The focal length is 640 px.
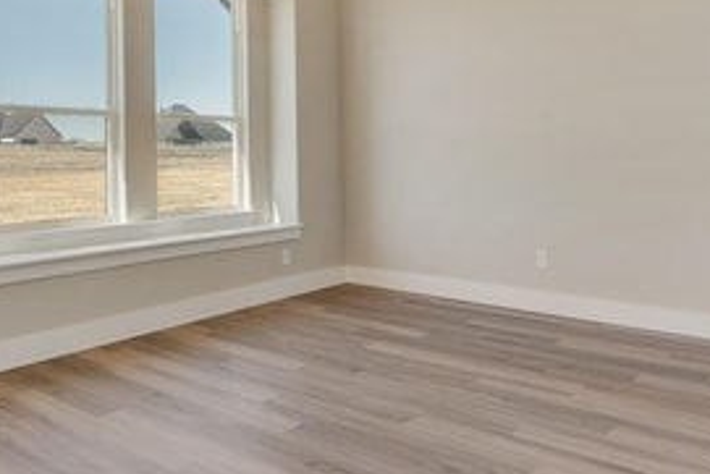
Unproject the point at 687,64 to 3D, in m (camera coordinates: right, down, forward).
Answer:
(2.01, -1.08, 3.87)

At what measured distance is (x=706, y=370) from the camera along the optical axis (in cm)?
348

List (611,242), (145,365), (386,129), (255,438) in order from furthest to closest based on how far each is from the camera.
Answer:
(386,129) > (611,242) > (145,365) > (255,438)

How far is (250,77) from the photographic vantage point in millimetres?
5073

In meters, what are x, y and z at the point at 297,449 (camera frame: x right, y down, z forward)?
(-0.23, 0.79, 2.60)

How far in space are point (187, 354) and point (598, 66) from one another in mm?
3155

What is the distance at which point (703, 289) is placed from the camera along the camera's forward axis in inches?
159

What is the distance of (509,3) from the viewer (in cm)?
447

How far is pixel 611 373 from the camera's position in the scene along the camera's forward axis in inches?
136

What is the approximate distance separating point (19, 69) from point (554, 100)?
3.45 m

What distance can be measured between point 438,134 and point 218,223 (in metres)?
1.84

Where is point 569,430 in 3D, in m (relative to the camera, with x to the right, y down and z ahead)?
(0.86, 0.75, 2.78)

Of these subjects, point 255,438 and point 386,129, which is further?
point 386,129

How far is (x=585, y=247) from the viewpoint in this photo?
4.41m

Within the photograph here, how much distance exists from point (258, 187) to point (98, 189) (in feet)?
4.72

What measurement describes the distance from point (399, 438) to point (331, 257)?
2.99 m

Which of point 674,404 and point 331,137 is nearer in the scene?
point 674,404

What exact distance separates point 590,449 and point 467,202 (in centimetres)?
252

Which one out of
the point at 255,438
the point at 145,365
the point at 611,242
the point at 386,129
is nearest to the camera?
the point at 255,438

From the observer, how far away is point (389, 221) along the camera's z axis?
17.6 feet

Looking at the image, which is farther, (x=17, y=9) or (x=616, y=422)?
(x=17, y=9)

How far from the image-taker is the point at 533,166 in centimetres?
455

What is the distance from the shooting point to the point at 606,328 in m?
4.26
